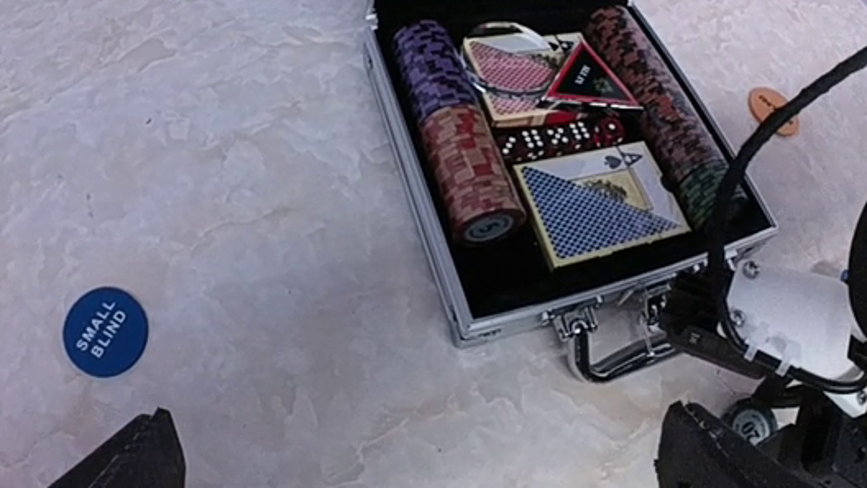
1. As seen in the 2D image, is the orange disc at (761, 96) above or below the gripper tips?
above
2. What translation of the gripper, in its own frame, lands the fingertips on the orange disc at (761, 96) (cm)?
28.4 cm right / 4.5 cm down / 32.8 cm forward
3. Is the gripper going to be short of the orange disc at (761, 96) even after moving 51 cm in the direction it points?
no
